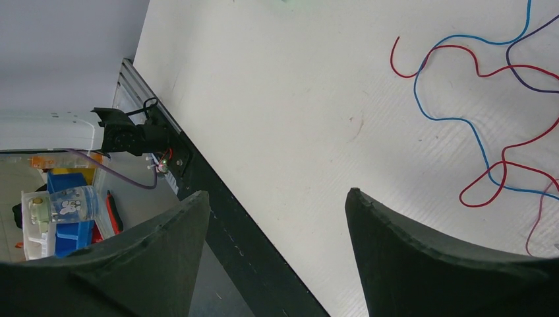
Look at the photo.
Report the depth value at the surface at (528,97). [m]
In camera coordinates, the surface at (528,97) has a depth of 0.25 metres.
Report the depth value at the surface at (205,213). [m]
In camera coordinates, the surface at (205,213) has a depth of 0.14 metres.
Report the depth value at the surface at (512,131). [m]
In camera coordinates, the surface at (512,131) has a depth of 0.26 metres.
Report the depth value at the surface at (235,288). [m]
In camera coordinates, the surface at (235,288) has a depth of 0.52 metres.
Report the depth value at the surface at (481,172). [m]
In camera coordinates, the surface at (481,172) has a depth of 0.27 metres.
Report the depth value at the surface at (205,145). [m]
In camera coordinates, the surface at (205,145) has a depth of 0.56 metres.
